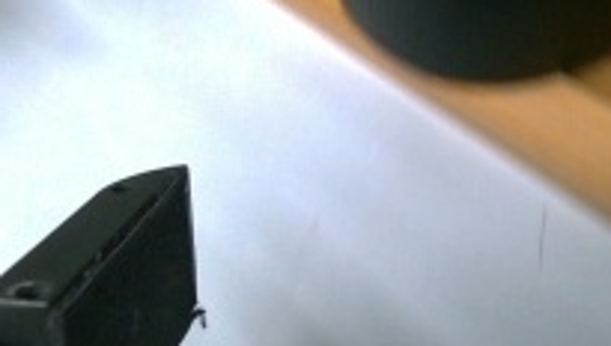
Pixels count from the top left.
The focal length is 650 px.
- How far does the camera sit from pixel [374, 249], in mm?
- The depth is 139 mm.
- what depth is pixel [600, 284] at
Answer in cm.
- 12.4 cm, roughly.
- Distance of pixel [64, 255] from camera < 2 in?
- No.
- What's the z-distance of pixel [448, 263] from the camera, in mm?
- Roughly 133 mm.
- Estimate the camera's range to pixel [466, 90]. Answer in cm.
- 14.9 cm from the camera.
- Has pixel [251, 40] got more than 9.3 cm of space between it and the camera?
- Yes.
